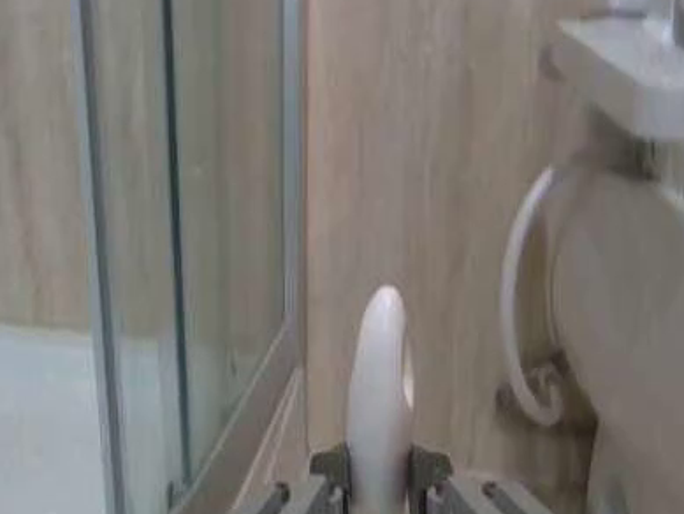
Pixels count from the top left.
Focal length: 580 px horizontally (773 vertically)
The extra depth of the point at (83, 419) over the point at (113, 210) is 37.5cm.
